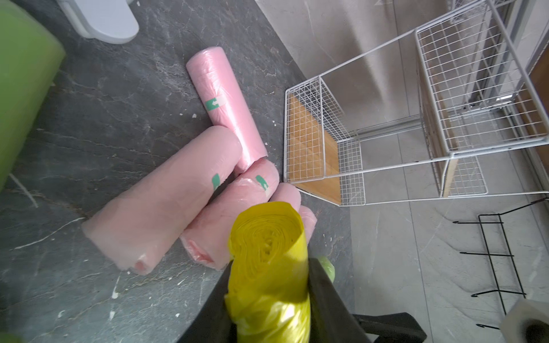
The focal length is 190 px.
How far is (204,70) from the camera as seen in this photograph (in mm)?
206

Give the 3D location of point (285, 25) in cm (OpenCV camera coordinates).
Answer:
(2.7, -30.1, 44.3)

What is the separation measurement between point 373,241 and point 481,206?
301 mm

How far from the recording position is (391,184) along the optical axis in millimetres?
689

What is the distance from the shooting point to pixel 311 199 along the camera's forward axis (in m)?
0.443

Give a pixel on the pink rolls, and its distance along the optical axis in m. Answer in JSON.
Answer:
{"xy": [163, 202], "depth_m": 0.143}

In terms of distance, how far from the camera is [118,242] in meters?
0.119

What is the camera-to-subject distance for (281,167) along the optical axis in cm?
36.3

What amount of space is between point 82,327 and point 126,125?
142 millimetres

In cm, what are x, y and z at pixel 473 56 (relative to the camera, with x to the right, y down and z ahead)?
(49.6, -24.9, 47.5)

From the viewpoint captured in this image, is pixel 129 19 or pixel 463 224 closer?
pixel 129 19

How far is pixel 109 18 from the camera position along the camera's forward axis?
0.149 m

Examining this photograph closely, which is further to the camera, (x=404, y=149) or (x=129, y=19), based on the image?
(x=404, y=149)

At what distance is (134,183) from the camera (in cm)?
16.8

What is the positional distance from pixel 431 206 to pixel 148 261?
74.7 centimetres

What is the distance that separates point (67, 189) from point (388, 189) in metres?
0.790

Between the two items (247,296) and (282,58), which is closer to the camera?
(247,296)

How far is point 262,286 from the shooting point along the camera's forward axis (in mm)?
69
